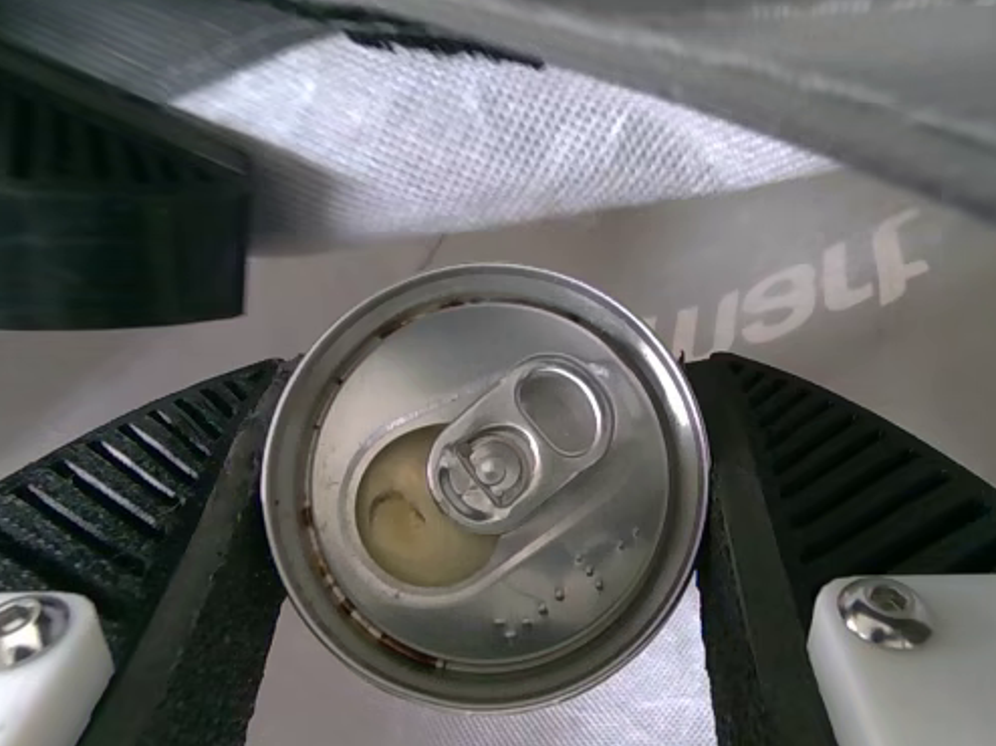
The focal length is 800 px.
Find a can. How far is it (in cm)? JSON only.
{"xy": [484, 460], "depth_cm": 9.5}
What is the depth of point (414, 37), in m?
0.096
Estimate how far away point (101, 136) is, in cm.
10.2
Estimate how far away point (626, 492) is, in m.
0.096
